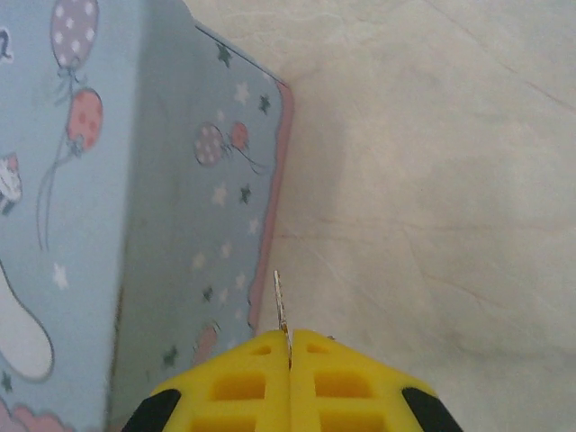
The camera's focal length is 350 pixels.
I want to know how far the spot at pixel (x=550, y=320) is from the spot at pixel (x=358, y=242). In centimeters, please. 6.2
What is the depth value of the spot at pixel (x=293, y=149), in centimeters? 13.6
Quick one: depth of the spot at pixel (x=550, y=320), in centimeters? 10.5
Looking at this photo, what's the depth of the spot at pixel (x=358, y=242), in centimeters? 12.8
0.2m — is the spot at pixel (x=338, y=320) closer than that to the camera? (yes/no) Yes
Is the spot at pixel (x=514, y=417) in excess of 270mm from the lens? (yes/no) No
